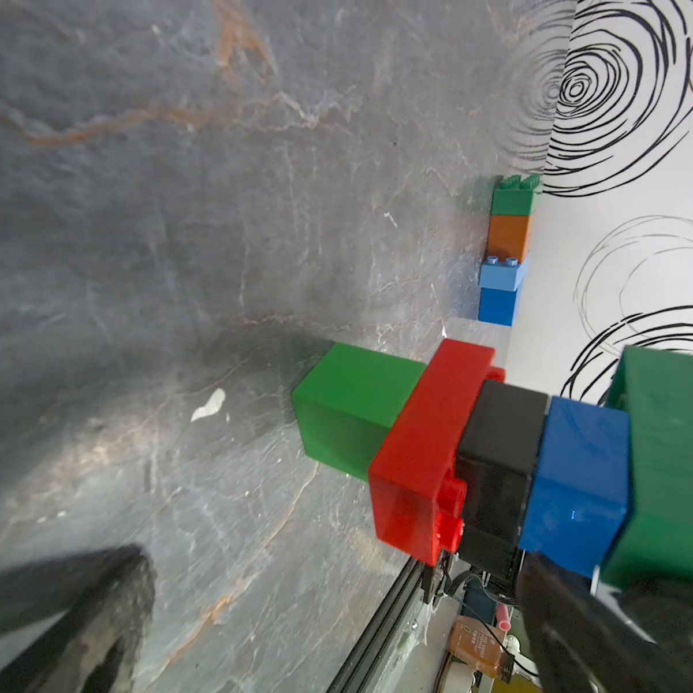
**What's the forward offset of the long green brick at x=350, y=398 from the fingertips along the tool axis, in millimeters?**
45 mm.

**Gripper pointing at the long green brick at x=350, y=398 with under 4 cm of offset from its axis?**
Yep.

